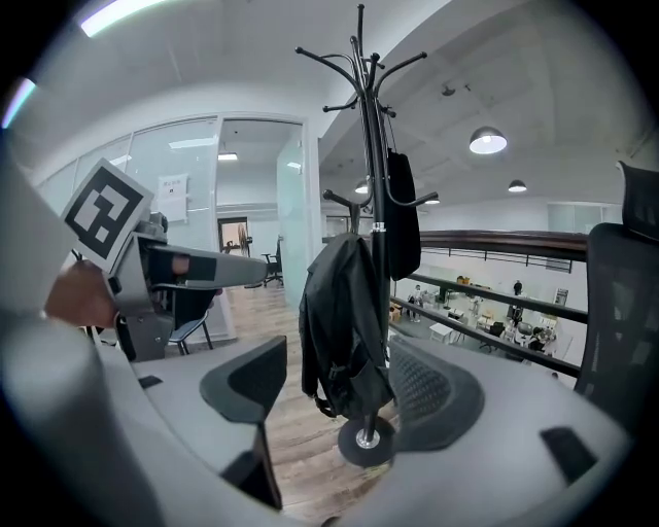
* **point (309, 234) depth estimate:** 1581 mm
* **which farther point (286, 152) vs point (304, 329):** point (286, 152)
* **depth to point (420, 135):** 2522 mm
